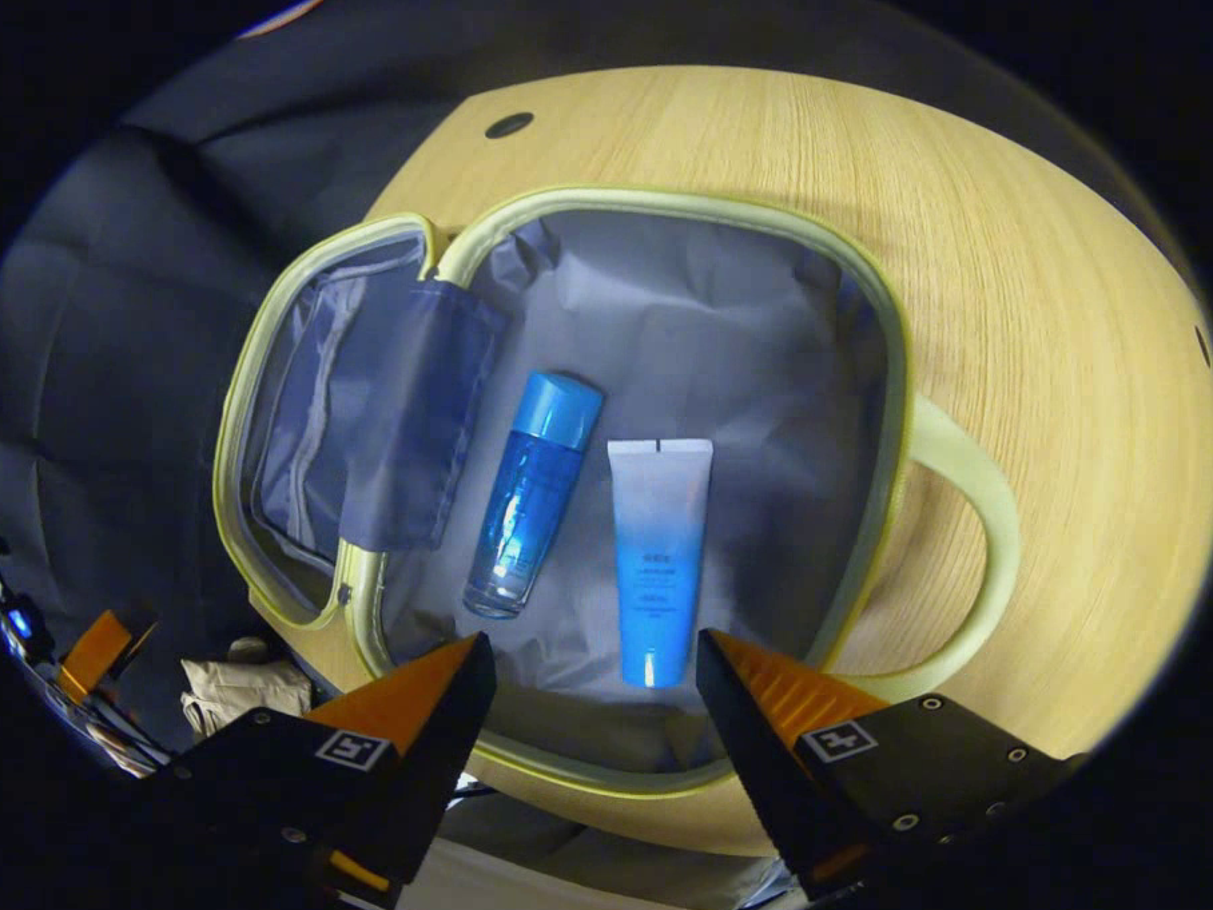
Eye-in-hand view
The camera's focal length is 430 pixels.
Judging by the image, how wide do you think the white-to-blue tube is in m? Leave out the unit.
0.04
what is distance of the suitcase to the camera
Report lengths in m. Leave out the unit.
0.21
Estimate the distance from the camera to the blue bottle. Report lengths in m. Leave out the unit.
0.21
